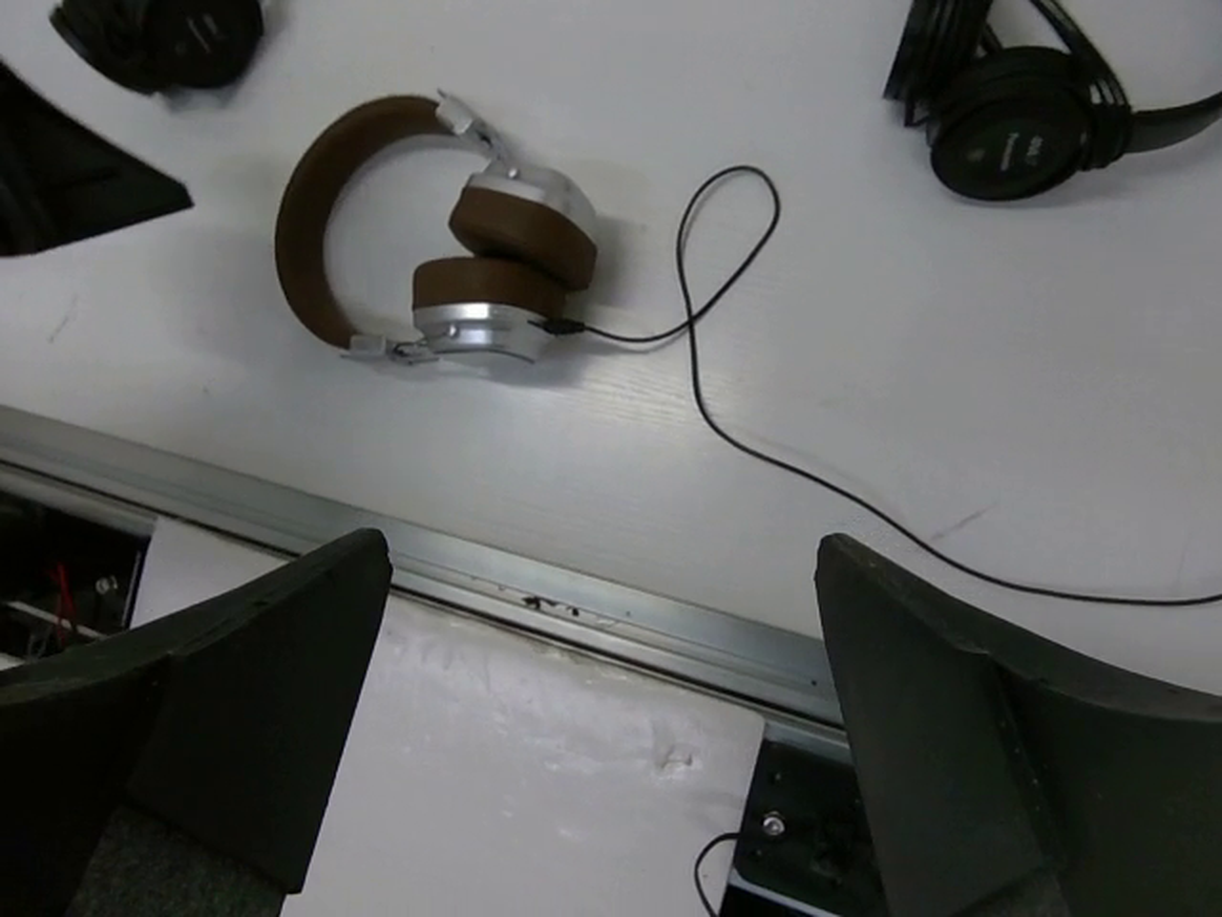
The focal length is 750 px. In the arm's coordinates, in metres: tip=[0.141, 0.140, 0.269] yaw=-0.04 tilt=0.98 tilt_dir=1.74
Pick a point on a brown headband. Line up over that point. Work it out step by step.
Brown headband: pixel (384, 123)
Spot straight below the gripper: (763, 526)
Error right in the image ≈ -0.216 m
Error up in the image ≈ 0.237 m
Image right, in the arm's axes = (cos(yaw), sin(yaw)) = (cos(-0.04), sin(-0.04)) = (0.999, -0.040)
Image up, in the arm's axes = (-sin(yaw), cos(yaw)) = (0.040, 0.999)
Move = error right × image right + error up × image up = -0.216 × (0.999, -0.040) + 0.237 × (0.040, 0.999) = (-0.206, 0.245) m
Target = tip + move = (0.141, 0.140) + (-0.206, 0.245) = (-0.065, 0.385) m
Distance to move = √((-0.206)² + 0.245²) = 0.320 m
Lined up before the move (within 0.02 m)? 0.320 ≥ 0.02, so no
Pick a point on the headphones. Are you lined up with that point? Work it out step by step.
Headphones: pixel (527, 224)
Spot straight below the gripper: (763, 526)
Error right in the image ≈ -0.103 m
Error up in the image ≈ 0.147 m
Image right, in the arm's axes = (cos(yaw), sin(yaw)) = (cos(-0.04), sin(-0.04)) = (0.999, -0.040)
Image up, in the arm's axes = (-sin(yaw), cos(yaw)) = (0.040, 0.999)
Move = error right × image right + error up × image up = -0.103 × (0.999, -0.040) + 0.147 × (0.040, 0.999) = (-0.097, 0.151) m
Target = tip + move = (0.141, 0.140) + (-0.097, 0.151) = (0.044, 0.291) m
Distance to move = √((-0.097)² + 0.151²) = 0.179 m
Lined up (within 0.02 m)? 0.179 ≥ 0.02, so no
